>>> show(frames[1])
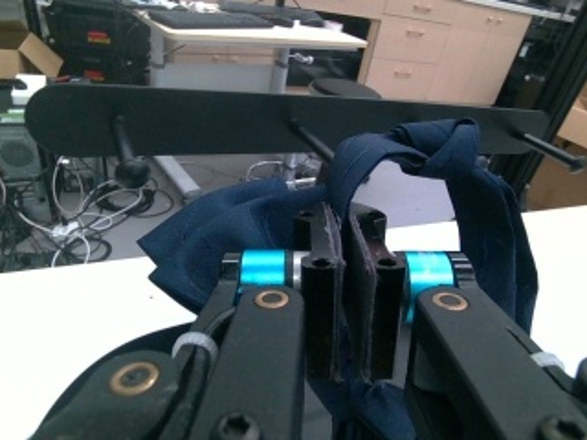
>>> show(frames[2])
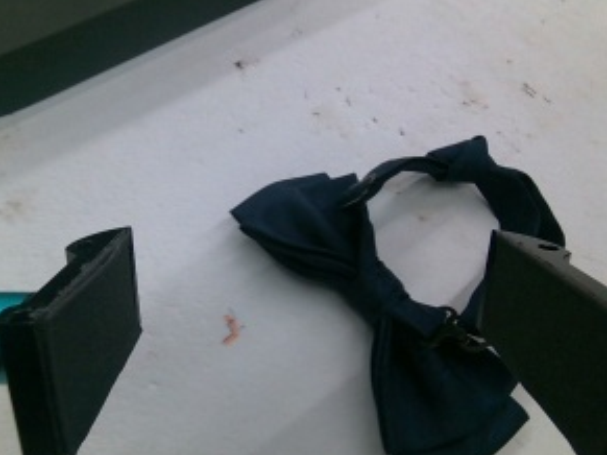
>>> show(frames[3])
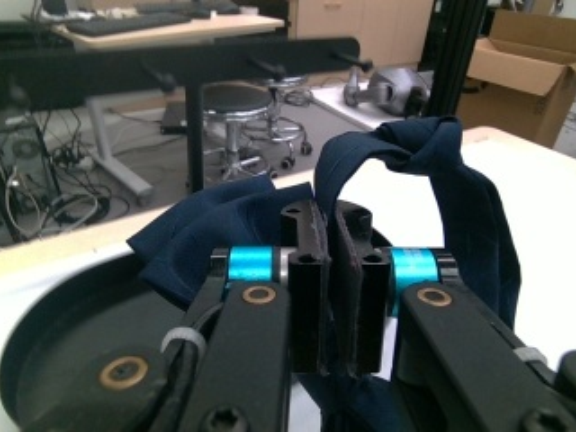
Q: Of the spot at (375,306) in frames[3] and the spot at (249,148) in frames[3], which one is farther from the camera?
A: The spot at (249,148) in frames[3] is more distant.
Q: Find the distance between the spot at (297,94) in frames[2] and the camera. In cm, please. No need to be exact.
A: Roughly 22 cm from the viewpoint.
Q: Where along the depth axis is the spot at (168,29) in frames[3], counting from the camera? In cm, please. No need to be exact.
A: That's 134 cm.
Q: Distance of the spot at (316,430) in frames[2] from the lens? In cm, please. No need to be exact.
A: Approximately 15 cm.
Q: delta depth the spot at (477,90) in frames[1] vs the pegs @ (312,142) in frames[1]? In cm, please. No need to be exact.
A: Something like 316 cm.
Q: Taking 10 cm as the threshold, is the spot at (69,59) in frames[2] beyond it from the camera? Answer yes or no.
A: yes
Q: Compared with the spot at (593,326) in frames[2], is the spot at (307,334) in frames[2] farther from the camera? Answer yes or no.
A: yes
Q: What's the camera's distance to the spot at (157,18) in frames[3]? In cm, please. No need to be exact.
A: Somewhere near 141 cm.
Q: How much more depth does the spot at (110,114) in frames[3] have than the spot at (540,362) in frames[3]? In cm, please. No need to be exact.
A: About 241 cm further away.
